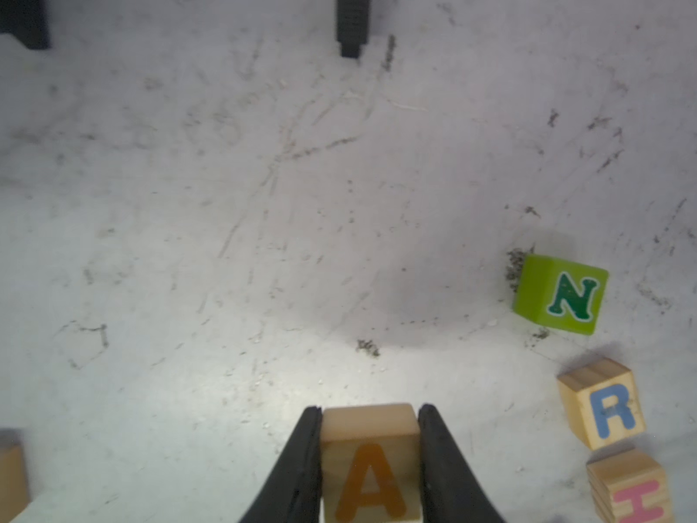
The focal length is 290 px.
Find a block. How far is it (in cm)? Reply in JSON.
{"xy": [560, 293], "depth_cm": 13.3}
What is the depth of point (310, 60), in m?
0.141
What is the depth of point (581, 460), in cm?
16.1
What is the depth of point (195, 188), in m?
0.141
